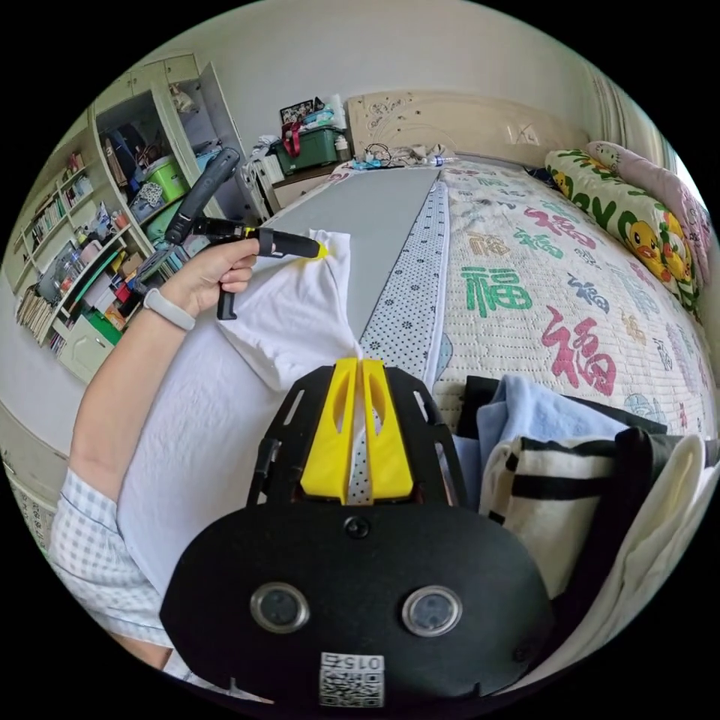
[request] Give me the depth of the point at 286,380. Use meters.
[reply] roughly 0.219 m
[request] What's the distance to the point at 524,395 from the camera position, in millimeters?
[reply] roughly 131 mm
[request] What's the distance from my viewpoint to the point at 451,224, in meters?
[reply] roughly 0.390 m
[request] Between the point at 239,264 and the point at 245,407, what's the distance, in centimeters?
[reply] roughly 18.9 cm
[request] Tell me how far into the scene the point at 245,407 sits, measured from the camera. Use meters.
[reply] roughly 0.218 m
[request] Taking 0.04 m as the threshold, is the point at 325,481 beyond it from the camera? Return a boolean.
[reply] true
